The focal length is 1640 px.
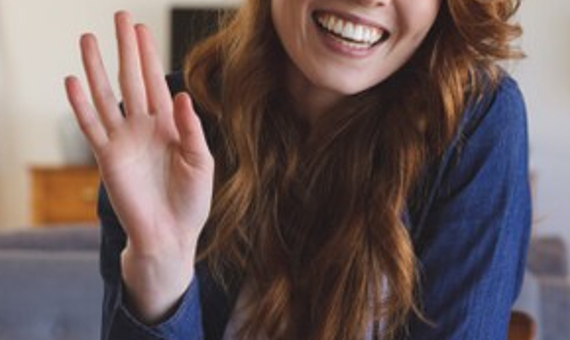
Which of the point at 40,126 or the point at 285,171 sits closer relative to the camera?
the point at 285,171

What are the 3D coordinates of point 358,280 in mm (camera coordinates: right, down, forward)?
(60, 90, 1346)

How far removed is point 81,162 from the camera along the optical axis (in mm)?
8041

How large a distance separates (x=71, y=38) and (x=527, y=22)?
2281 millimetres

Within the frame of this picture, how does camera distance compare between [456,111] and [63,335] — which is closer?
[456,111]

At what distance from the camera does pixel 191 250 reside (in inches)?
48.0

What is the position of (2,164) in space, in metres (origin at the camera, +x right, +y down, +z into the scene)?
(-1.43, -0.03, 8.42)

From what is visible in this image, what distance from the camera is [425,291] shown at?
1.37m

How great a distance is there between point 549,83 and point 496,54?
22.1ft

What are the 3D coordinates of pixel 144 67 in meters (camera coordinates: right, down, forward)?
(-0.10, -0.07, 1.16)

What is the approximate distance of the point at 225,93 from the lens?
1.46m

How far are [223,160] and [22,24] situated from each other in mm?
7017

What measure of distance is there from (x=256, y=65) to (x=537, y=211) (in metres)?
6.71

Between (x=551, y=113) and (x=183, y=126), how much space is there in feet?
23.3

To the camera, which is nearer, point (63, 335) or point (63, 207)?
point (63, 335)

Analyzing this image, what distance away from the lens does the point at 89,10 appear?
326 inches

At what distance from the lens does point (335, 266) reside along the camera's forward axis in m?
1.36

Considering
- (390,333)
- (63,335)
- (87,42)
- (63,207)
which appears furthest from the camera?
(63,207)

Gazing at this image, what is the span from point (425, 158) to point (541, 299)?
196 cm

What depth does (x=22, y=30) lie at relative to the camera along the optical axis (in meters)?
8.32

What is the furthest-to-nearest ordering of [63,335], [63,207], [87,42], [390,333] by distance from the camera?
[63,207] → [63,335] → [390,333] → [87,42]

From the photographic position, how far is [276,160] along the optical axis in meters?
1.44

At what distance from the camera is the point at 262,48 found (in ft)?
4.88
